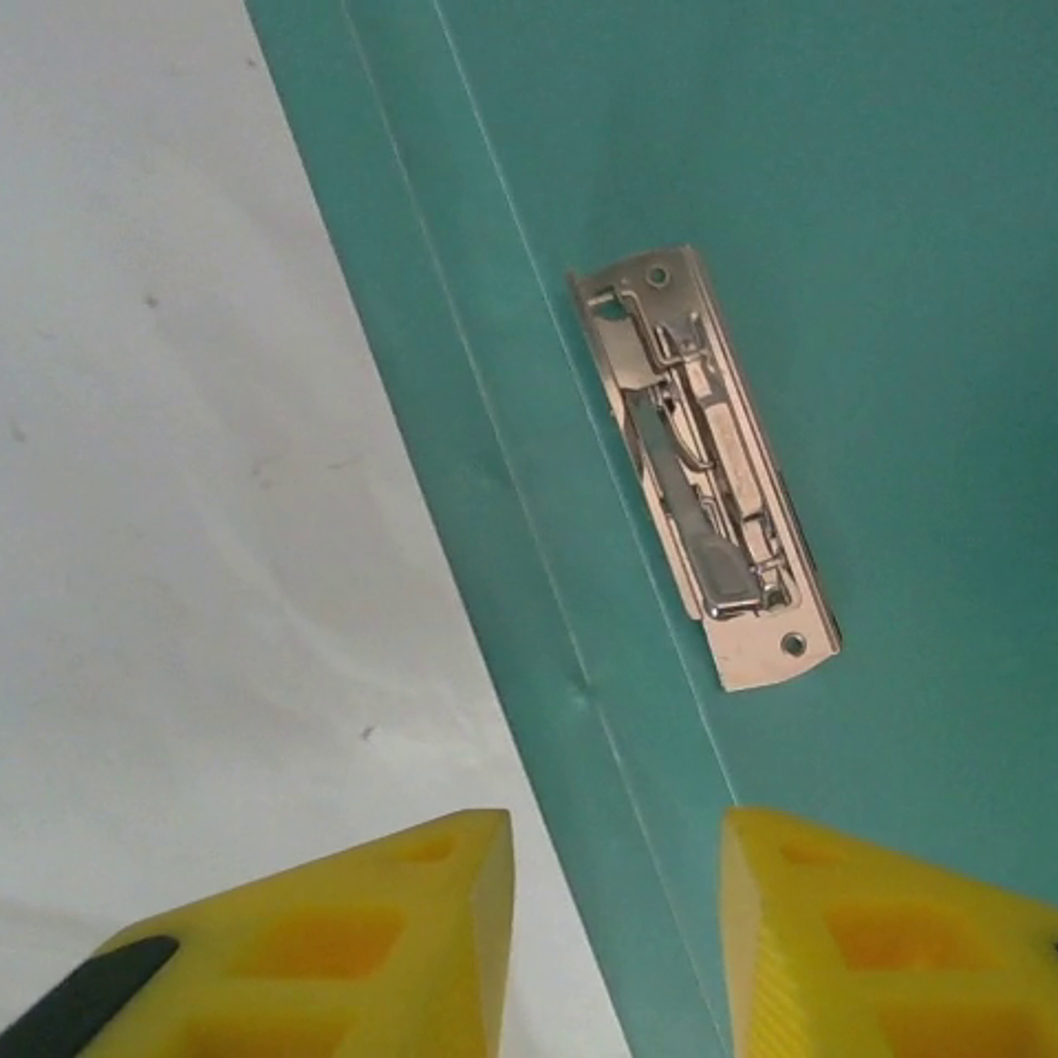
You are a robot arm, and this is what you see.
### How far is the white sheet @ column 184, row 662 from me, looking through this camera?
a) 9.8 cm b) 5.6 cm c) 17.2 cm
c)

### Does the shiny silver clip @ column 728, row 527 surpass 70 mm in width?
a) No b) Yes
a)

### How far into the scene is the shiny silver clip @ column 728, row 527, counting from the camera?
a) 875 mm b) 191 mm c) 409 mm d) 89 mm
b)

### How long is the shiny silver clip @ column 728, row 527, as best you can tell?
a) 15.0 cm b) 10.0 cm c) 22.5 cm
b)

